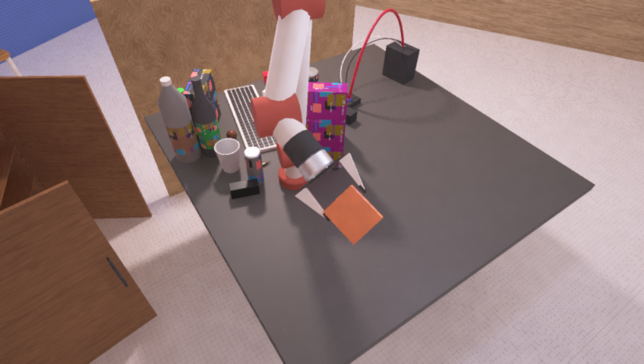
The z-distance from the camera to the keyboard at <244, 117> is 1.53 meters.
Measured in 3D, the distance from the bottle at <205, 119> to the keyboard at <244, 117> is 0.28 meters.
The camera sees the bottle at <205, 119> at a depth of 1.27 meters.
